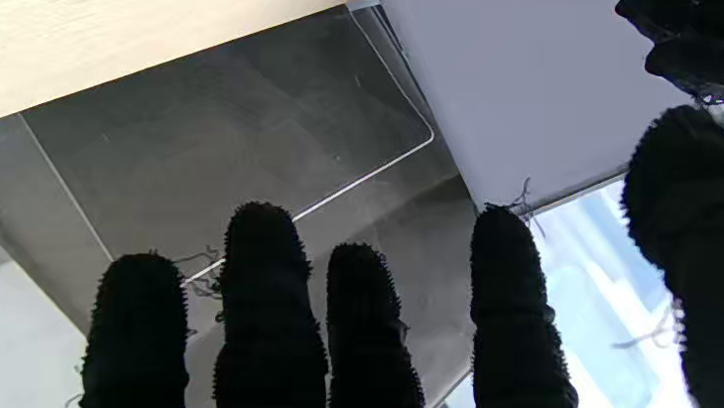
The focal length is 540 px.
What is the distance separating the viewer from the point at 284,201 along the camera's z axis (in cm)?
50.0

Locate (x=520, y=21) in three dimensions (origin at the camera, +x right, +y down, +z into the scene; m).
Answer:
(0.125, -0.143, 0.414)

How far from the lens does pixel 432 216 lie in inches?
21.78

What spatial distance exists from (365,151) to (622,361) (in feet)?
1.197

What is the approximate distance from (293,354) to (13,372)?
383mm

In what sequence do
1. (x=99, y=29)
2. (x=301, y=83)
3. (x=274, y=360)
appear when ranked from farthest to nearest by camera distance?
(x=301, y=83) → (x=99, y=29) → (x=274, y=360)

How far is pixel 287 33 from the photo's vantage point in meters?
0.552

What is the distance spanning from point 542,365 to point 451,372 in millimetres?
409

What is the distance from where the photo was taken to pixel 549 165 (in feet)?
1.421

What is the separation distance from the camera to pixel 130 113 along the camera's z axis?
0.477 m

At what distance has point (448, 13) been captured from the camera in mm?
448

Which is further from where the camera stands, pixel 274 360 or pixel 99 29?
pixel 99 29

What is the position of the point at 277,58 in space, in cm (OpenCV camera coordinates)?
(-7.9, -14.0, 54.1)

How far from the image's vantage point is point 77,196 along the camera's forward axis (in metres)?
0.447

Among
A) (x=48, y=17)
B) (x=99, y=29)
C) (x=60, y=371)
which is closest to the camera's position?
(x=48, y=17)

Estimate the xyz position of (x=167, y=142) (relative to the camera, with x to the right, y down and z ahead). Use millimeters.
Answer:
(-160, -51, 481)

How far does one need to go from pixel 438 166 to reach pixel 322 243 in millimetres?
158

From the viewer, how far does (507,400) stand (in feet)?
0.363

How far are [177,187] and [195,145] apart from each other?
0.041 metres

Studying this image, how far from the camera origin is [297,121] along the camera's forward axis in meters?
0.531

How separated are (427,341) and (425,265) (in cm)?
7.4

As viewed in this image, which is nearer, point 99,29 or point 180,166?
point 99,29

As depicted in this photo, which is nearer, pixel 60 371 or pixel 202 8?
pixel 202 8
